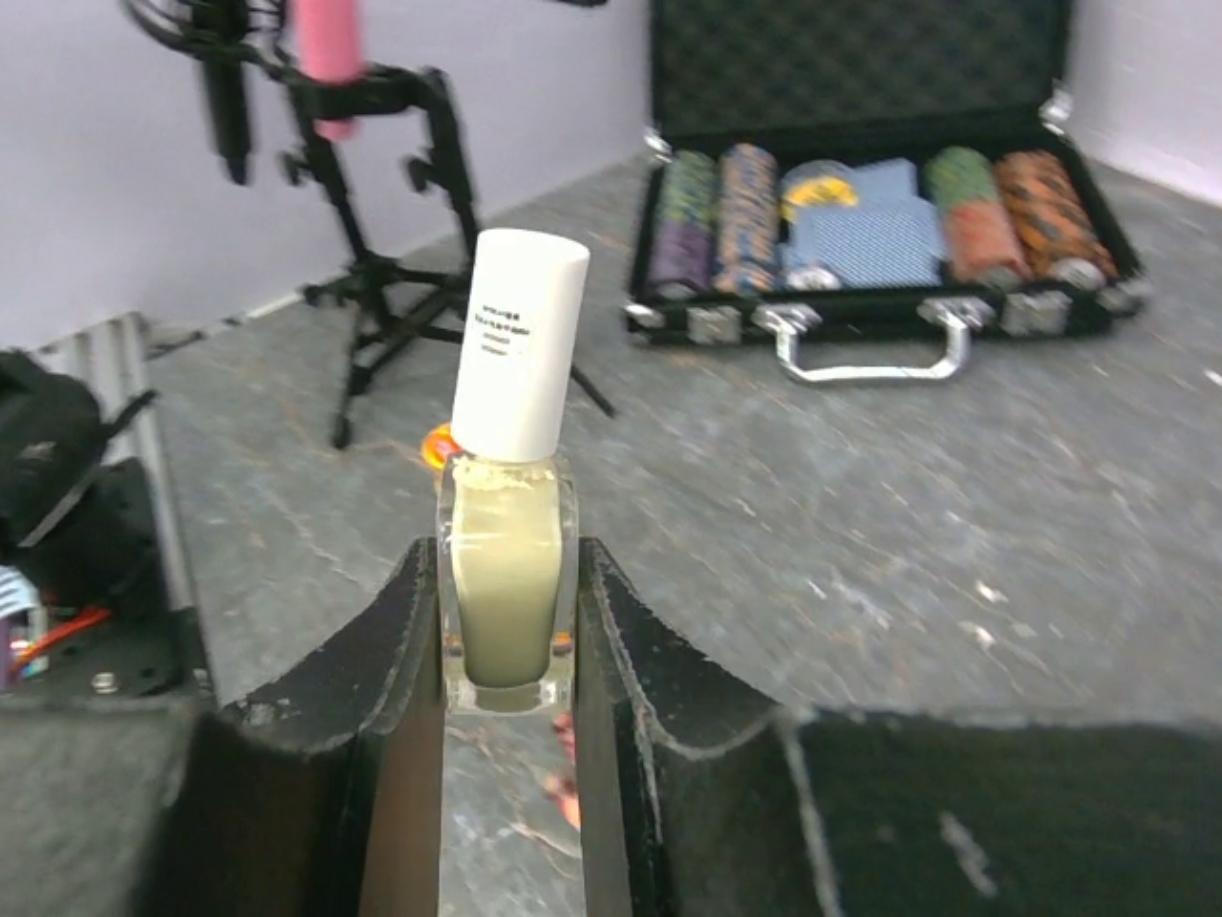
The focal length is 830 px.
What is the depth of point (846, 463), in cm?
45.4
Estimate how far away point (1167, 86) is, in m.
0.574
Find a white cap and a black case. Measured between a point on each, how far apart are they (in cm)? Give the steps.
White cap: pixel (529, 276), depth ~ 10.8 cm
Black case: pixel (856, 81), depth ~ 62.7 cm
Gap in the image plane ~ 36.8 cm
Depth gap = 62.7 - 10.8 = 51.9 cm
Straight-line distance = sqrt(gap in the image plane**2 + depth gap**2) = sqrt(36.8**2 + 51.9**2) = 63.6 cm
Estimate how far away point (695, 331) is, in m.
0.524
